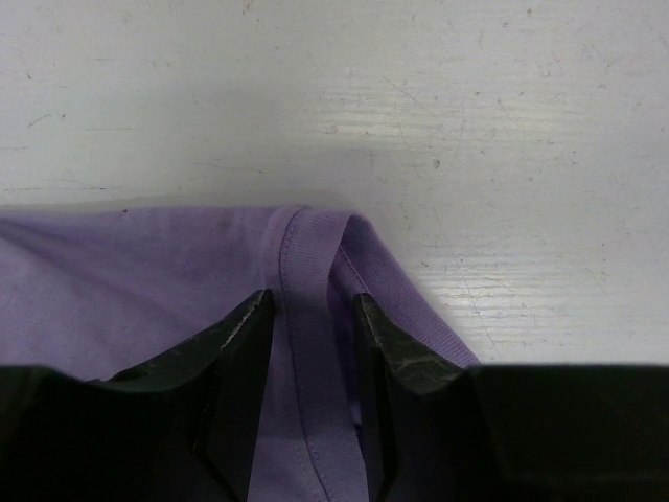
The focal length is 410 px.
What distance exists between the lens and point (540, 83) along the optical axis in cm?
14.5

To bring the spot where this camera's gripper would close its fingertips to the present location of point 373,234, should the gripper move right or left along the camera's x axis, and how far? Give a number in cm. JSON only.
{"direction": "right", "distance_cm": 2.3}

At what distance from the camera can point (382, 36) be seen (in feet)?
0.478

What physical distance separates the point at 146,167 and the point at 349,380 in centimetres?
11.4

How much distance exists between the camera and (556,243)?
0.156 m

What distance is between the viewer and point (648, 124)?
0.146 m

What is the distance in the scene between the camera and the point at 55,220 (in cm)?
16.3

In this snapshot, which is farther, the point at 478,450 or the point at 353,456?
the point at 353,456

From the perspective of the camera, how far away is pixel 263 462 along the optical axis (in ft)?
0.516

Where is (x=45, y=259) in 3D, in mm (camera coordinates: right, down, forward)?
(-113, 2, 164)

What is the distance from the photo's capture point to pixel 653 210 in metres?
0.151

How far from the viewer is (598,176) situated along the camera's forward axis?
0.150 m

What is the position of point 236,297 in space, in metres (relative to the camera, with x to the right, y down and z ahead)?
(-0.034, 0.016, 0.158)

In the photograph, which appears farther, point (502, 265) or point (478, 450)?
point (502, 265)

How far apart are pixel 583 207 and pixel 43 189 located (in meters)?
0.213

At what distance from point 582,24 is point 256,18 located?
0.375 feet

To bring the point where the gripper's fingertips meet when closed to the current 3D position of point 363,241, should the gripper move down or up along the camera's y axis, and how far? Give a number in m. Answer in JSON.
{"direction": "up", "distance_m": 0.022}

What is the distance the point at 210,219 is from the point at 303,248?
3.9 cm

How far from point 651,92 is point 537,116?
0.128 ft

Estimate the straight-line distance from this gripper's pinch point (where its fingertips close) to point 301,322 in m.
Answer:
0.009

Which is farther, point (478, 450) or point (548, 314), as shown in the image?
point (548, 314)

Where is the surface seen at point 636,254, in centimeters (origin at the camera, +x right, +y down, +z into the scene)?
(11.8, 0.0, 15.5)

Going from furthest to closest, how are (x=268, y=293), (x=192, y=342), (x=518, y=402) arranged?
(x=268, y=293) → (x=192, y=342) → (x=518, y=402)

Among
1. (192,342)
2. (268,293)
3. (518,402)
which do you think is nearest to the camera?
(518,402)

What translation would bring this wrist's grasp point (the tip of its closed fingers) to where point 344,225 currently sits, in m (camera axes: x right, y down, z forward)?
(0.012, -0.027, -0.005)

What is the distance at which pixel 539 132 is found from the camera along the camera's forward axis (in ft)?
0.488

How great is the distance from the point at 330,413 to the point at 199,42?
0.145 meters
